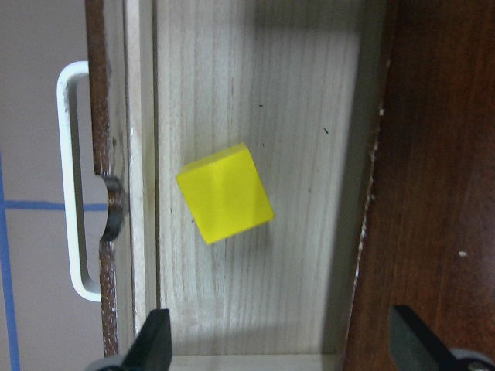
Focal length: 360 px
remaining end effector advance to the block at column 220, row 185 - 7cm
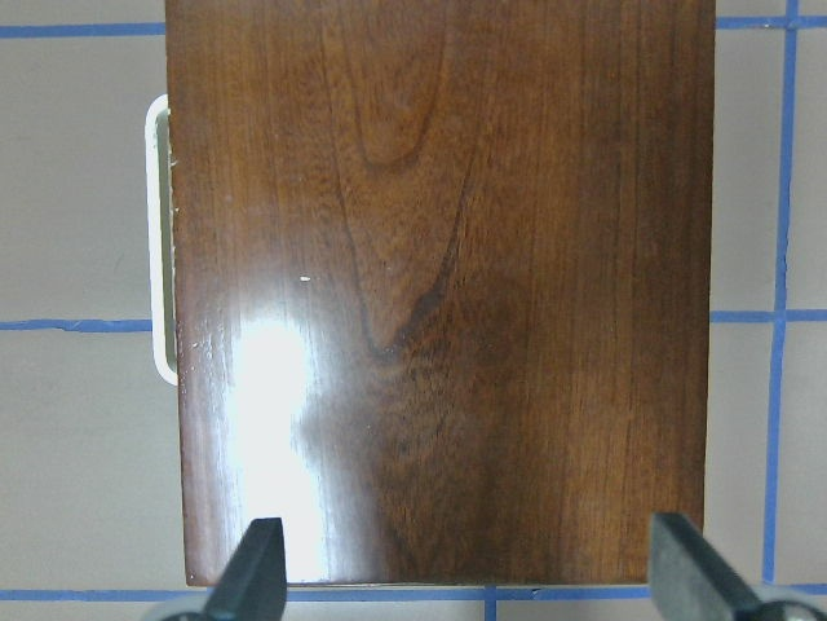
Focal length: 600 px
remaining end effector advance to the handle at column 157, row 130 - 21cm
